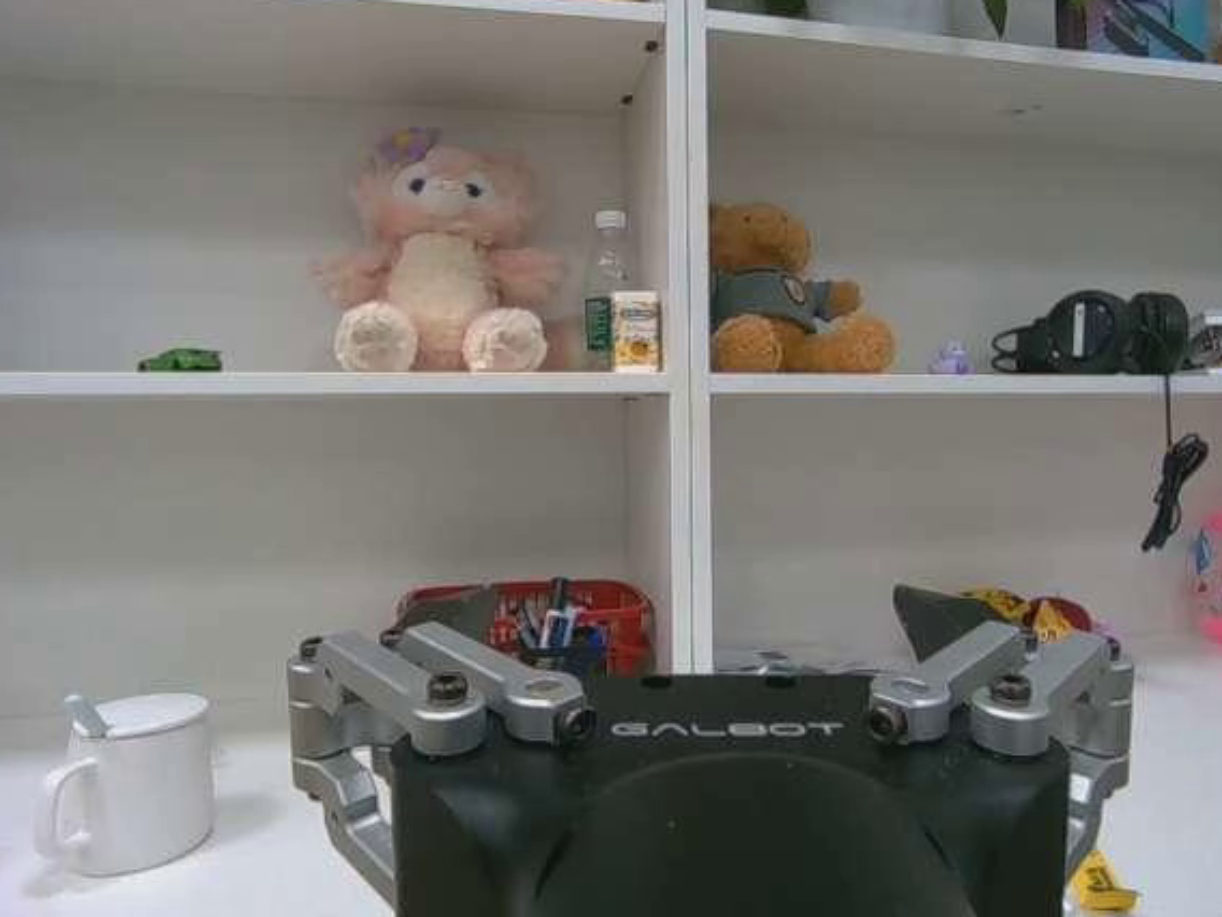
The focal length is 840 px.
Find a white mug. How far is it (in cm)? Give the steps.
Pixel: (136, 778)
Opposite edges: (125, 698), (125, 875)
Apparent size = 875 − 698 = 177 px
Physical size ≈ 11.6 cm
Depth = focal length × physical size ÷ apparent size = 840 × 11.6 ÷ 177 = 55.1 cm
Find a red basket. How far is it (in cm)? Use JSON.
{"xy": [532, 625], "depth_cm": 76.6}
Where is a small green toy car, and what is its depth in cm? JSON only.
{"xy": [183, 362], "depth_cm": 72.4}
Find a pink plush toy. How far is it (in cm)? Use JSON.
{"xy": [435, 283], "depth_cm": 82.6}
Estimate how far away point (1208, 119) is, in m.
1.039
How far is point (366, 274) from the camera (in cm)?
83.0
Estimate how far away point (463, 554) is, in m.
0.963
